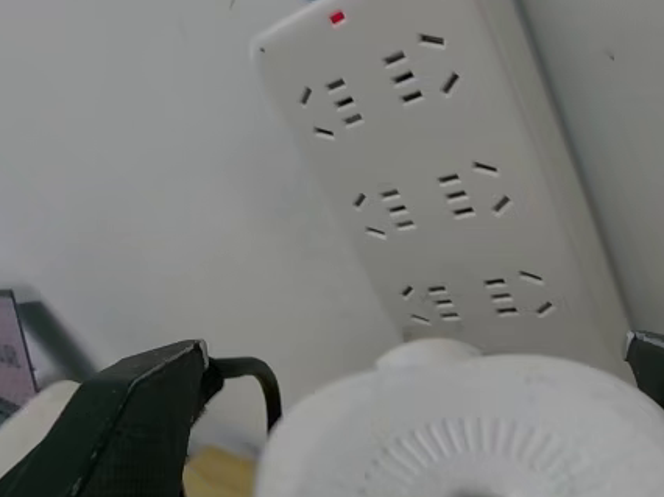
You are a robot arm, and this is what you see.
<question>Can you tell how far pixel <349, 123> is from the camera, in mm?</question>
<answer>203</answer>
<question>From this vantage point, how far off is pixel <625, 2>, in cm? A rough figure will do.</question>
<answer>16</answer>
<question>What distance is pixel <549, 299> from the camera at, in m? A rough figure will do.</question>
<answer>0.20</answer>
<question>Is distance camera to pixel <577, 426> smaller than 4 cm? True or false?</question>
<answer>false</answer>
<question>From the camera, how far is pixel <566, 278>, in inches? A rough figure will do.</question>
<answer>8</answer>
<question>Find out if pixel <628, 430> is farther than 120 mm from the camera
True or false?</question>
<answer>false</answer>
